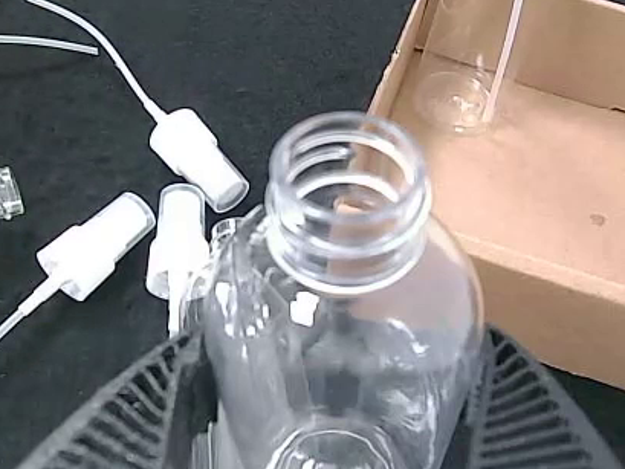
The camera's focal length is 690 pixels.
What's the camera depth reading for point (34, 269)?
(1) 57.0 centimeters
(2) 26.8 centimeters
2
What's the camera depth reading for point (518, 231)?
(1) 44.7 centimeters
(2) 29.8 centimeters
2
What's the camera depth reading for point (518, 335)?
(1) 12.5 centimeters
(2) 25.7 centimeters
2
What's the camera depth reading for point (132, 75)?
(1) 32.3 centimeters
(2) 61.4 centimeters
(3) 116.7 centimeters
(4) 17.0 centimeters
1
What's the camera depth reading for point (109, 347)?
(1) 99.3 centimeters
(2) 196.9 centimeters
(3) 50.1 centimeters
(4) 25.3 centimeters
4
What's the camera depth reading for point (391, 381)?
(1) 5.4 centimeters
(2) 2.5 centimeters
(3) 24.2 centimeters
(4) 11.4 centimeters
4
If I'm looking through this camera, how far away is point (560, 371)?
(1) 26.6 centimeters
(2) 18.5 centimeters
1
